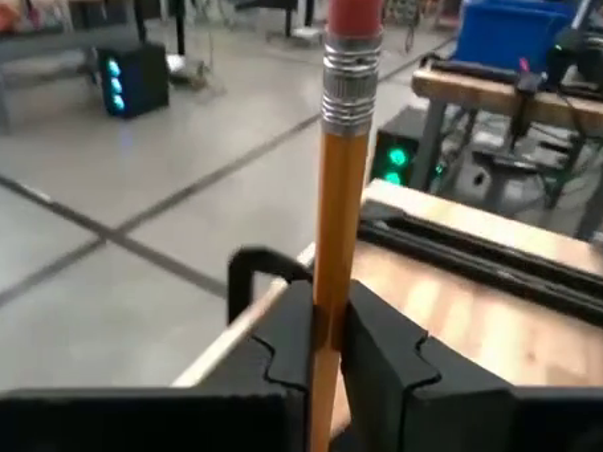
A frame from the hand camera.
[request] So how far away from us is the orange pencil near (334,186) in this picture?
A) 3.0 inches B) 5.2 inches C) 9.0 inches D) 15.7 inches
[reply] A
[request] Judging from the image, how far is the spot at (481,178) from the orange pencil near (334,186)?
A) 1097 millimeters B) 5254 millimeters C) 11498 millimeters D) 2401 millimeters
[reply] D
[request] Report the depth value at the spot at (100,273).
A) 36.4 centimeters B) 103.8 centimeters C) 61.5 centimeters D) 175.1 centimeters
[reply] D
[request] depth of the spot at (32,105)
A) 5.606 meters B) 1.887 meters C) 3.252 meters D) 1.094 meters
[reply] C
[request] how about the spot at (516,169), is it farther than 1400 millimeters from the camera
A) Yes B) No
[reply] A
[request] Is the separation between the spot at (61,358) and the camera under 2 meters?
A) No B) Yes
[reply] B
